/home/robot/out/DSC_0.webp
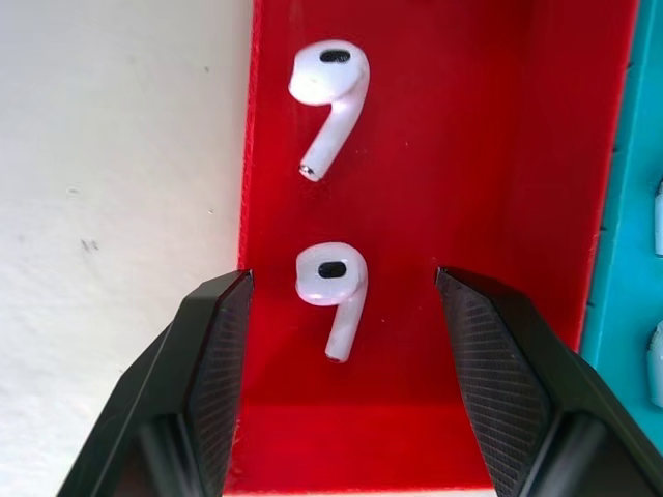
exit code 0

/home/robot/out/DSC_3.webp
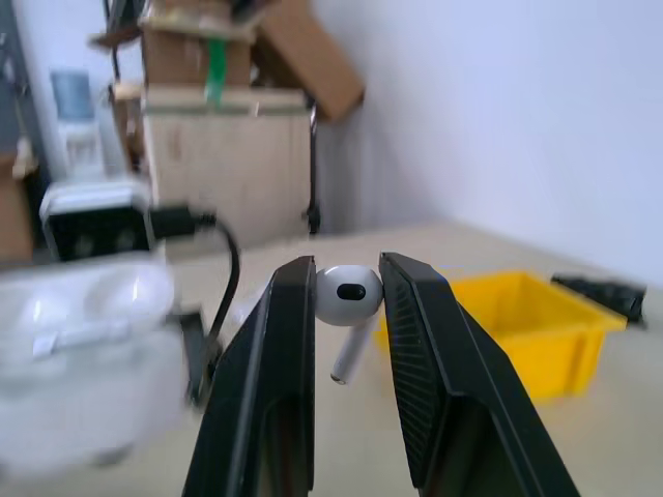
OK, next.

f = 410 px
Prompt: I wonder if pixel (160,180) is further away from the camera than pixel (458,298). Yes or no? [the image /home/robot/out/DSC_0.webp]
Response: Yes.

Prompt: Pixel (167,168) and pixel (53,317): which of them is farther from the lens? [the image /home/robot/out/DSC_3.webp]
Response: Pixel (167,168).

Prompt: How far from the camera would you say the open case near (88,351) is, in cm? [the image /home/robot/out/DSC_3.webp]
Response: Roughly 10.2 cm.

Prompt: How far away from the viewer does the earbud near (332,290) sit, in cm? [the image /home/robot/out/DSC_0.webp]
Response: Roughly 10.9 cm.

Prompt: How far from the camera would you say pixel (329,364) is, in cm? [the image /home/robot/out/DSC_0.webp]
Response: Roughly 11.4 cm.

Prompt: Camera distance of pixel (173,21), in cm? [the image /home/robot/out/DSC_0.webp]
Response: Roughly 12.0 cm.

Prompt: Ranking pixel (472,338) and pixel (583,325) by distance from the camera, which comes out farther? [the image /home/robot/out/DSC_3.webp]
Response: Pixel (583,325).

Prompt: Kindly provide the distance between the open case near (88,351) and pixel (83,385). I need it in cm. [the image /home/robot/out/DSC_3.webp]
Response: Roughly 0.9 cm.

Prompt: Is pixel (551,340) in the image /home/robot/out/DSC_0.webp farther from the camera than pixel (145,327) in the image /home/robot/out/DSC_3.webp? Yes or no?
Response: No.

